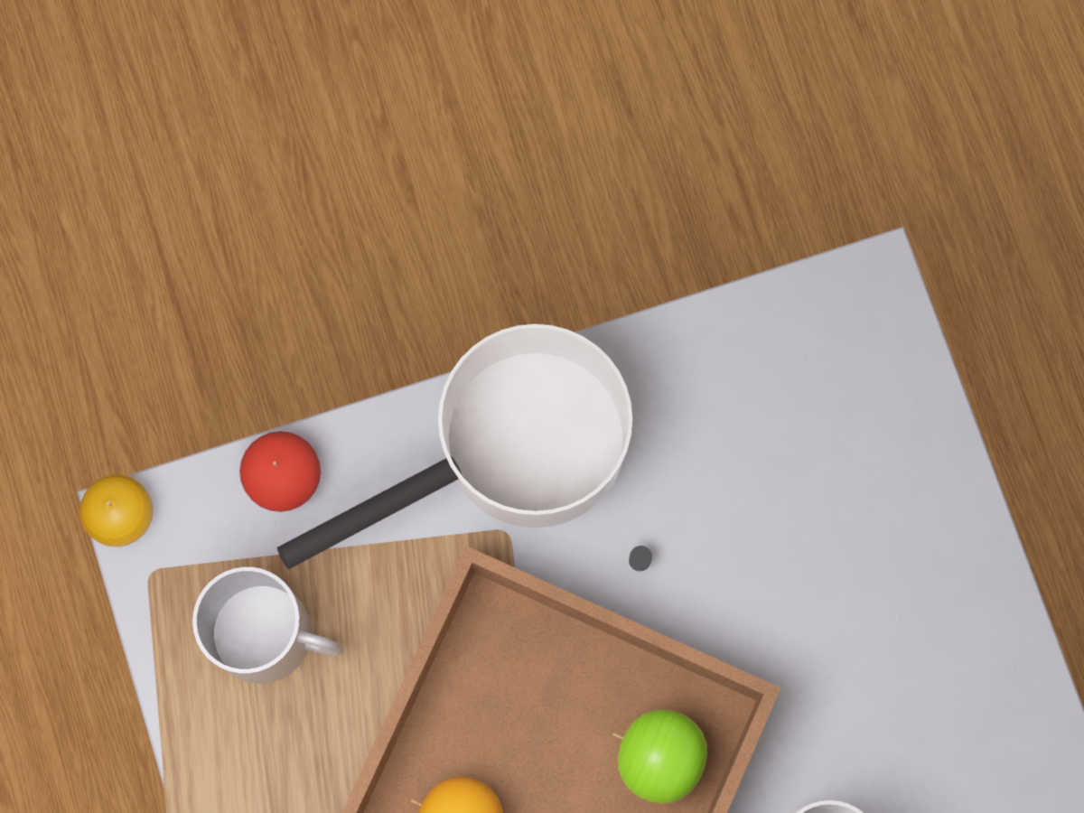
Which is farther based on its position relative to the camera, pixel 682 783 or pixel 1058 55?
pixel 1058 55

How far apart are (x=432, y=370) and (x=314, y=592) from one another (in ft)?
2.806

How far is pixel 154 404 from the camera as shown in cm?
290.2

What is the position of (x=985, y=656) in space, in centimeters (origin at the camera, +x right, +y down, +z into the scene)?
(39.9, 22.5, 207.5)

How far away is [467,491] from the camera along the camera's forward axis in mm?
2052

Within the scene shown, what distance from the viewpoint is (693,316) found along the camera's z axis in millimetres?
2137

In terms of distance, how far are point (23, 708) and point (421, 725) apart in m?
0.936

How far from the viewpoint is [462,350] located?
2.917 metres

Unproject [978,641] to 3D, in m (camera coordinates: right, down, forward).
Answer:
(0.393, 0.212, 2.077)

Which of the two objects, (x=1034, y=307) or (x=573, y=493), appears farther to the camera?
(x=1034, y=307)

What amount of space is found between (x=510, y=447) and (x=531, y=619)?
0.519 feet

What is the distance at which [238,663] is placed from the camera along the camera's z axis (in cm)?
206.8

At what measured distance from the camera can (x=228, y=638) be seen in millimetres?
2073

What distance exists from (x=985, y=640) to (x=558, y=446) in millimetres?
422

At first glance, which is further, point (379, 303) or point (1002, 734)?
point (379, 303)

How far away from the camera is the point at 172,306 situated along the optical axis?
115.26 inches

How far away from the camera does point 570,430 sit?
6.927 feet
